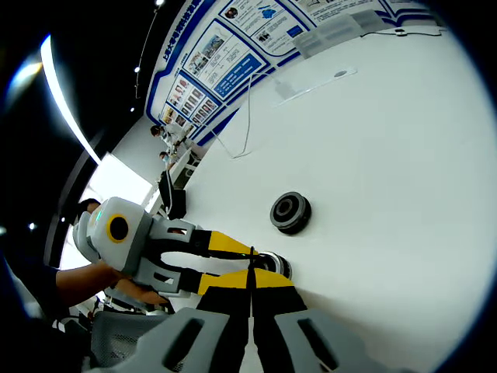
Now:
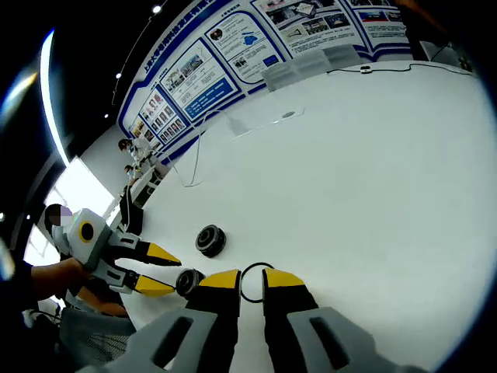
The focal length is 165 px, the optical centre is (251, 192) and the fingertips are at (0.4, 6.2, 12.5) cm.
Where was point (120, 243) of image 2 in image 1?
[168, 235]
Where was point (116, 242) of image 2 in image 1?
[161, 233]
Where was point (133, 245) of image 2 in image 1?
[186, 236]
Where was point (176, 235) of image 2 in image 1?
[230, 212]
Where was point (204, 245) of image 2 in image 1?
[286, 220]
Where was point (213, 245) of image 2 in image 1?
[300, 219]
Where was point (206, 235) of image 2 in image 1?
[288, 205]
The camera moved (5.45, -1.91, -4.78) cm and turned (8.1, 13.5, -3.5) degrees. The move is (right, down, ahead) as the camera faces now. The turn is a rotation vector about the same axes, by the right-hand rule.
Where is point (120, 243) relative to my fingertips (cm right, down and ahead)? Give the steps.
In image 1: (168, 235)
Lens distortion: too large to triangulate
Depth ~ 16.7 cm
Right of the camera ~ -18.2 cm
Down from the camera ~ 7.0 cm
Offset = (right, down, depth) - fingertips = (-18.2, 7.0, 16.7) - (0.4, 6.2, 12.5) = (-18.6, 0.8, 4.2) cm
If I closed now, would that point be between the fingertips? no
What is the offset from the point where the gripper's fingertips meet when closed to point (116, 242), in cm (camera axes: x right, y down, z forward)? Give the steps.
In image 1: (161, 233)
Lens distortion: too large to triangulate
Depth ~ 16.6 cm
Right of the camera ~ -19.1 cm
Down from the camera ~ 6.9 cm
Offset = (right, down, depth) - fingertips = (-19.1, 6.9, 16.6) - (0.4, 6.2, 12.5) = (-19.5, 0.7, 4.1) cm
If I closed now, would that point be between the fingertips? no
